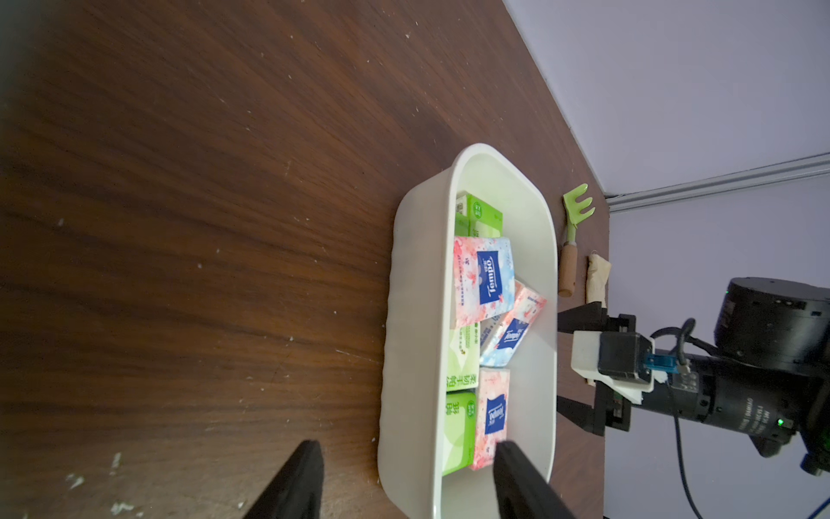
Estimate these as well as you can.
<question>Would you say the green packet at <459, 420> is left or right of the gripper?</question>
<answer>Right.</answer>
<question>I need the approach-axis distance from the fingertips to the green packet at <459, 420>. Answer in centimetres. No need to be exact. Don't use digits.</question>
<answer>Eight centimetres.</answer>
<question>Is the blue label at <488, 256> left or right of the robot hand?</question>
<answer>Right.</answer>
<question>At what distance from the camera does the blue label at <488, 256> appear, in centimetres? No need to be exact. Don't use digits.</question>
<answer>Twenty-one centimetres.</answer>
